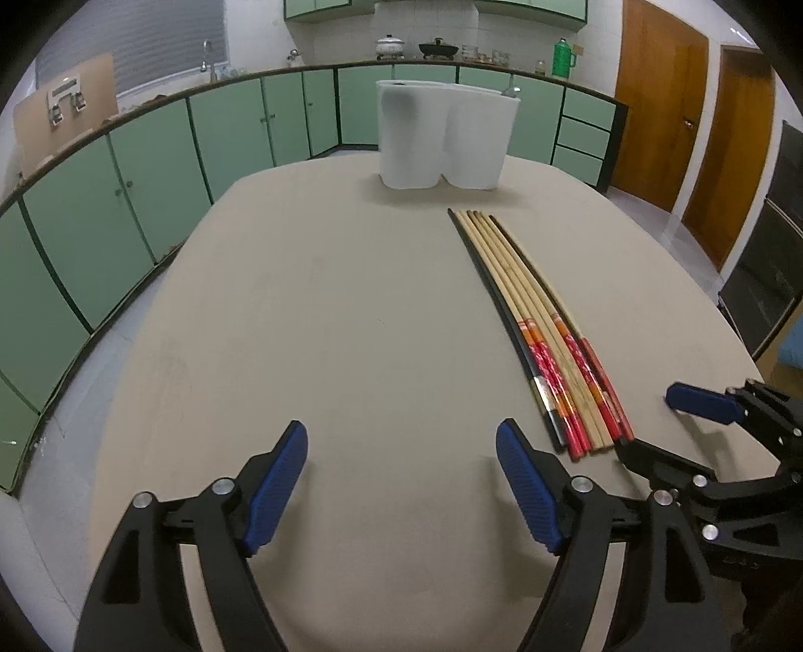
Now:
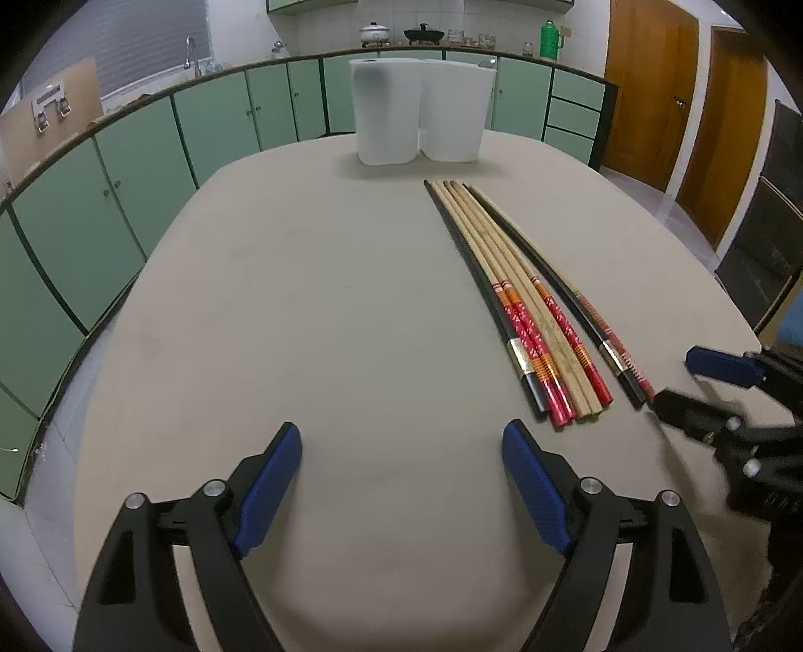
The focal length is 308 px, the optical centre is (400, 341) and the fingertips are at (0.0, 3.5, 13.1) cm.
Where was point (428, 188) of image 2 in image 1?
[452, 217]
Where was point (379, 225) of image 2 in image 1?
[406, 254]
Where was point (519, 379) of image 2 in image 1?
[541, 414]
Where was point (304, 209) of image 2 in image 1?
[331, 232]
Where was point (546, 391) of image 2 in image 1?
[565, 426]
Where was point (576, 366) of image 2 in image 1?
[591, 402]
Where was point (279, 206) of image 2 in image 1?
[306, 227]
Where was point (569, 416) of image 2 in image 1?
[585, 449]
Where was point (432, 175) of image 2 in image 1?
[454, 203]
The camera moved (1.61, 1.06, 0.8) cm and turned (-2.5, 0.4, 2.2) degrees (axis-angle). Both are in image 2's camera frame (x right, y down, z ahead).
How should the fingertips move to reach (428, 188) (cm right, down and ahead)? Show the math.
Match in image 1: (452, 217)
Lens distortion: small
Without the rotation = (452, 217) rotated by (2.5, -0.4, -2.2) degrees = (446, 199)
Disparity in x = 446 − 428 = 18 px
Pixels from centre = 446 − 400 = 46 px
Depth = (focal length × move right − pixels from centre × move ahead) ÷ disparity = (308 × 1.61 − 46 × 0.8) ÷ 18 = (495.88 − 36.8) ÷ 18 = 459.08 ÷ 18 = 25.5 cm
Right of the camera ≈ 2.5 cm
Down from the camera ≈ -13.9 cm
Offset = (right, down, depth) − fingertips = (2.5, -13.9, 25.5) − (0.0, 3.5, 13.1) = (2.5, -17.4, 12.4) cm
If I closed now, would that point be between the fingertips? no
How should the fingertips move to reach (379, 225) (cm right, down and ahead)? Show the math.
Match in image 1: (406, 254)
Lens distortion: too large to triangulate
Estimated depth ≈ 21.5 cm
Right of the camera ≈ -1.6 cm
Down from the camera ≈ -8.5 cm
Offset = (right, down, depth) − fingertips = (-1.6, -8.5, 21.5) − (0.0, 3.5, 13.1) = (-1.6, -12.0, 8.4) cm
If I closed now, would that point be between the fingertips? no
